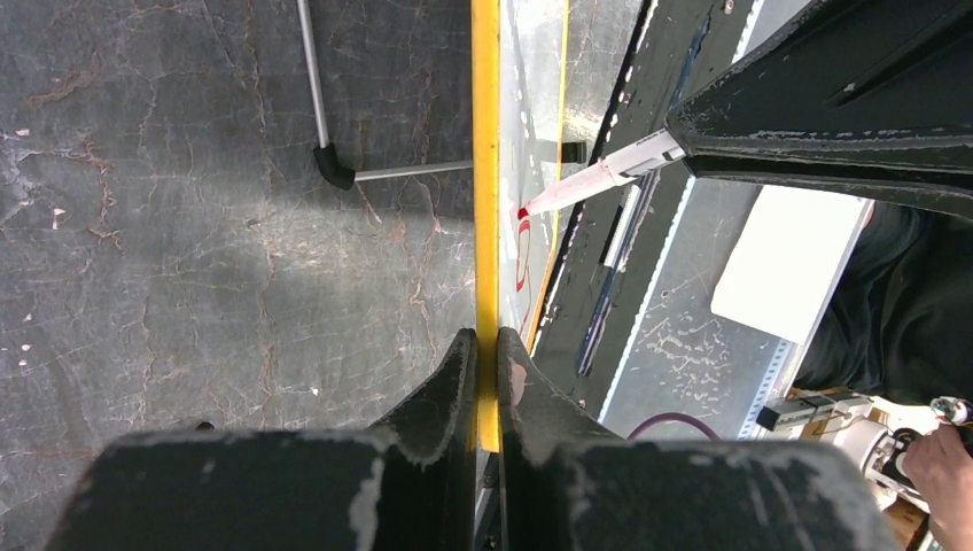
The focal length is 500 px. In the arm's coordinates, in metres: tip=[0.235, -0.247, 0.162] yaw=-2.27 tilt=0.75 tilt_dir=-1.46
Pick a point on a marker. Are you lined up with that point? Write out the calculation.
Marker: at (653, 152)
Spot straight below the gripper: (334, 226)
Gap right in the image ≈ 0.046 m
Gap up in the image ≈ 0.053 m
Image right, in the arm's axes = (cos(yaw), sin(yaw)) = (cos(-2.27), sin(-2.27)) = (-0.644, -0.765)
Image up, in the arm's axes = (-sin(yaw), cos(yaw)) = (0.765, -0.644)
Move = gap right × image right + gap up × image up = 0.046 × (-0.644, -0.765) + 0.053 × (0.765, -0.644) = (0.011, -0.069) m
New position = tip + move = (0.235, -0.247) + (0.011, -0.069) = (0.246, -0.316) m
Length of the move = √(0.011² + (-0.069)²) = 0.070 m
Lined up (within 0.02 m)? 0.070 ≥ 0.02, so no
